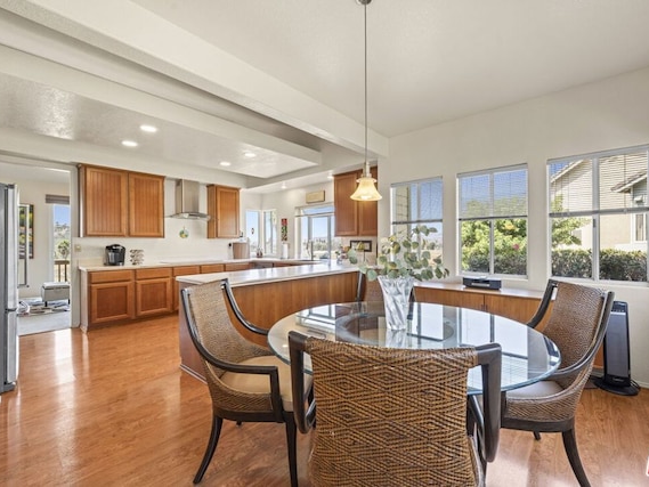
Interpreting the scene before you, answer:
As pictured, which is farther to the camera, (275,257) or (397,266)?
(275,257)

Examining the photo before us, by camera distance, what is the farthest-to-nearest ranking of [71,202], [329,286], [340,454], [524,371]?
[71,202]
[329,286]
[524,371]
[340,454]

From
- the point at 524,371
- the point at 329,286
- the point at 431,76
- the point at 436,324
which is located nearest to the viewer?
the point at 524,371

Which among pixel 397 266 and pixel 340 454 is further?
pixel 397 266

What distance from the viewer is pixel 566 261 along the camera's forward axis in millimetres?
3158

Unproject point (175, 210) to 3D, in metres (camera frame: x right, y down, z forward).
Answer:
(-2.85, -0.64, 6.18)

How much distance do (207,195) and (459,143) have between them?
4.84m

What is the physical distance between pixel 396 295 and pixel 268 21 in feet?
6.68

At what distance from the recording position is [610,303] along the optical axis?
149 cm

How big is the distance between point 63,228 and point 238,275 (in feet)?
21.6

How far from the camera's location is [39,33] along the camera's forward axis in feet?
7.58

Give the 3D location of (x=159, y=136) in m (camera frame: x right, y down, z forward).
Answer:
(-1.97, -1.29, 3.87)

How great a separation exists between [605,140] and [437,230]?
190 cm

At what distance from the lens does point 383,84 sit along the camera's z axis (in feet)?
10.0

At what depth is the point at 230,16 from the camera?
7.06 ft

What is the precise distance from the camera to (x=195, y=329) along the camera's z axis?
1.72m

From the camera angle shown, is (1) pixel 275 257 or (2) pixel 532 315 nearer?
(2) pixel 532 315

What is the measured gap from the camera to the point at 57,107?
3.07m

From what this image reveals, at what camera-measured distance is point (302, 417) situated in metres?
1.18

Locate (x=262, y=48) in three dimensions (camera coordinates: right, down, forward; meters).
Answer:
(-0.48, -1.53, 2.50)

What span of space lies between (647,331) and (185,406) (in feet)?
12.8

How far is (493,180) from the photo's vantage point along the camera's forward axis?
12.0 feet

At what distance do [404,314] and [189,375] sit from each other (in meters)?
2.20
